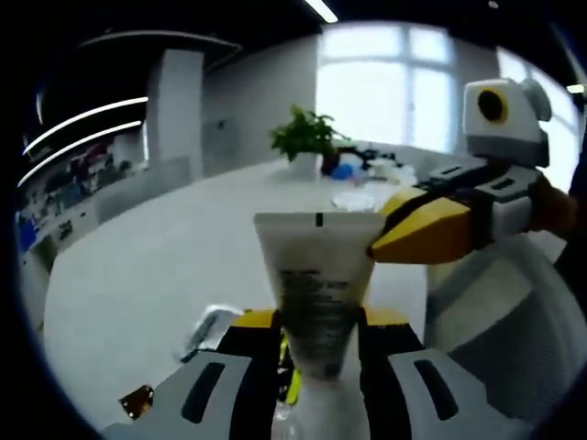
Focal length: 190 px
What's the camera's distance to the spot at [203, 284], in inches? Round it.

about 11 in

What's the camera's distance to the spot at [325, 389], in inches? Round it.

about 6 in

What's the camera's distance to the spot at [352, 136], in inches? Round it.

about 81 in

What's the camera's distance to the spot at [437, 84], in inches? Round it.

about 55 in

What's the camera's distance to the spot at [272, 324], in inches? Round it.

about 3 in

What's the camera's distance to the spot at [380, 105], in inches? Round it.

about 71 in

